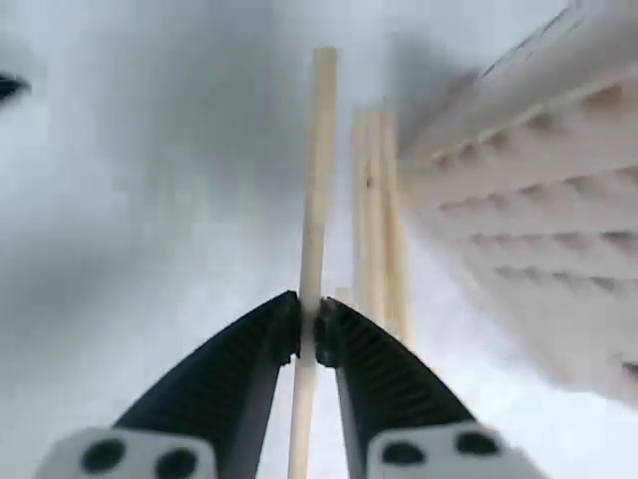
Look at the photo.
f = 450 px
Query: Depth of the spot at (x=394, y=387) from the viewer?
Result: around 9.7cm
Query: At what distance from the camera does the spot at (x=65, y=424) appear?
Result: around 16.9cm
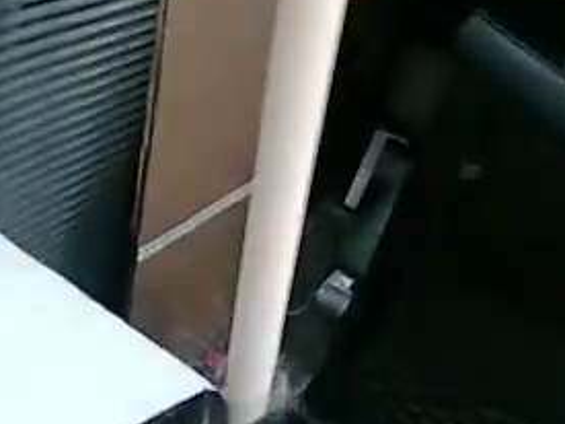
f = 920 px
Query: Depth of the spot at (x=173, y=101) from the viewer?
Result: around 119.7cm
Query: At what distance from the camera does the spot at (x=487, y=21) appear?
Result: around 51.7cm
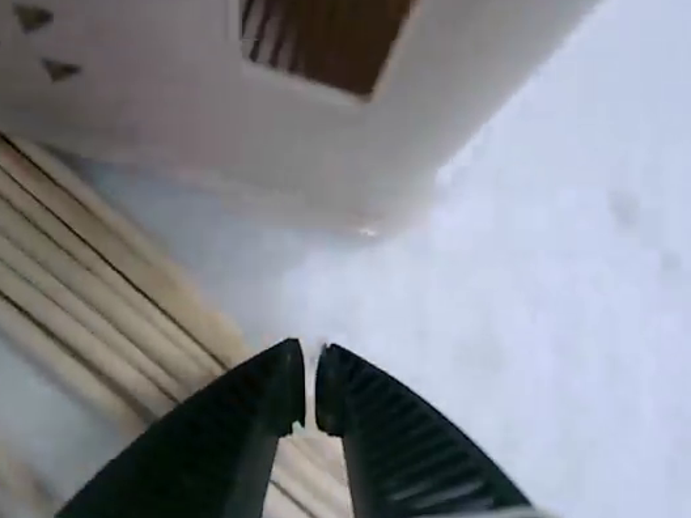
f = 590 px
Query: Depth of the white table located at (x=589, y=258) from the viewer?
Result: around 17.5cm
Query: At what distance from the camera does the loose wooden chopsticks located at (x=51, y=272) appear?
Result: around 14.8cm
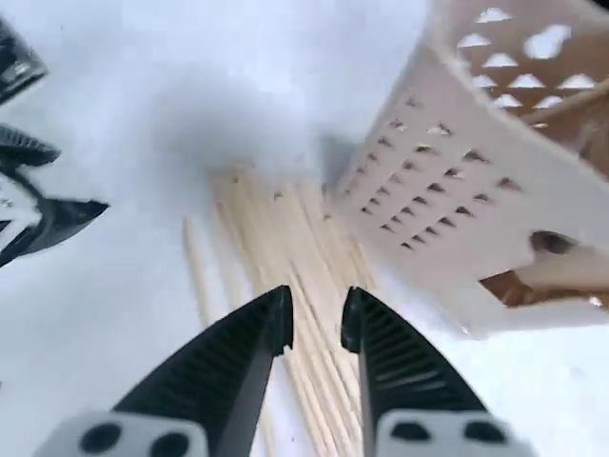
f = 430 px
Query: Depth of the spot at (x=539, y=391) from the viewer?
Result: around 27.9cm
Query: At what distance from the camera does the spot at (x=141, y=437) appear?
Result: around 7.2cm
